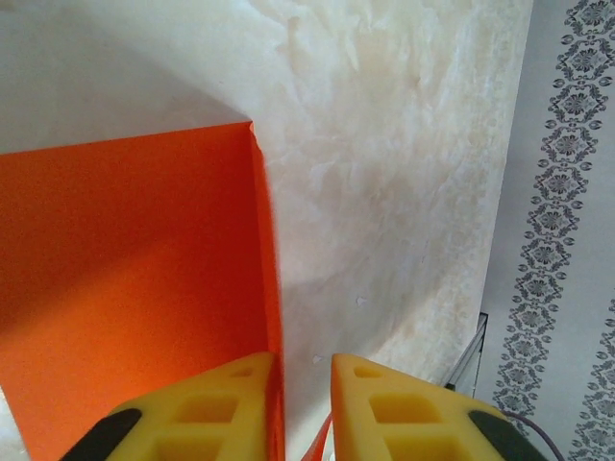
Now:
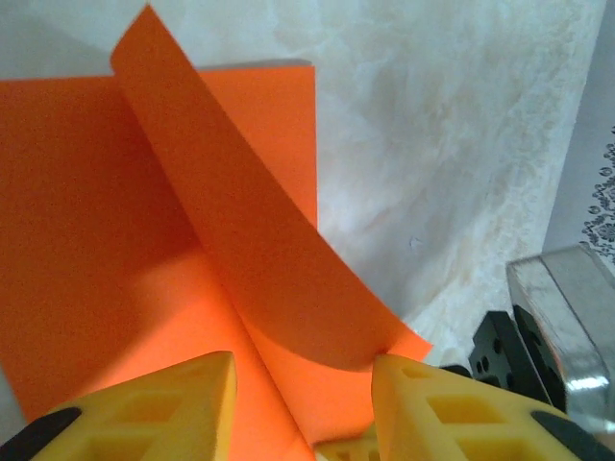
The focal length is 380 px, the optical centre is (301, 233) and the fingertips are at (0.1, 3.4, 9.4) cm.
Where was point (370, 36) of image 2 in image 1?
[321, 147]
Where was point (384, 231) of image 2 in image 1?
[334, 292]
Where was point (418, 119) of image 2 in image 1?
[360, 202]
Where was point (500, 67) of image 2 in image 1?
[428, 157]
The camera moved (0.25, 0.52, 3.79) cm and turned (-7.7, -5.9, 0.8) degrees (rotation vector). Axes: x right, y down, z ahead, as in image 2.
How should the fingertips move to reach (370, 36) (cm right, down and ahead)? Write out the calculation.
Match in image 1: (321, 147)
Lens distortion: small
Without the rotation = (321, 147) rotated by (7.7, 5.9, -0.8) degrees = (361, 89)
Parallax in y = 89 − 36 = 53 px
Pixels from centre = 89 − 233 = -144 px
Depth = (focal length × move down − pixels from centre × move ahead) / parallax = (380 × 0.52 − (-144) × 3.79) / 53 = (197.6 − (-545.76)) / 53 = 743.36 / 53 = 14.0 cm
Right of the camera = (x − centre x) × depth / focal length = (370 − 301) × 14.0 / 380 = 2.5 cm
Down from the camera = (y − centre y) × depth / focal length = (36 − 233) × 14.0 / 380 = -7.3 cm
From the fingertips = (right, down, depth) − fingertips = (2.5, -7.3, 14.0) − (0.1, 3.4, 9.4) = (2.4, -10.7, 4.6) cm
Would closing now pinch that exact spot? no
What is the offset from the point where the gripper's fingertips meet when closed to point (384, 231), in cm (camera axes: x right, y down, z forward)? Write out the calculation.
Match in image 1: (334, 292)
Lens distortion: small
Without the rotation = (334, 292) rotated by (7.7, 5.9, -0.8) degrees = (374, 240)
Parallax in x = 374 − 384 = -10 px
Pixels from centre = 374 − 301 = 73 px
Depth = (focal length × move right − pixels from centre × move ahead) / parallax = (380 × 0.25 − 73 × 3.79) / (-10) = (95 − 276.67) / (-10) = -181.67 / (-10) = 18.2 cm
Right of the camera = (x − centre x) × depth / focal length = (384 − 301) × 18.2 / 380 = 4.0 cm
Down from the camera = (y − centre y) × depth / focal length = (231 − 233) × 18.2 / 380 = -0.1 cm
From the fingertips = (right, down, depth) − fingertips = (4.0, -0.1, 18.2) − (0.1, 3.4, 9.4) = (3.9, -3.5, 8.8) cm
Would closing now pinch that exact spot? no
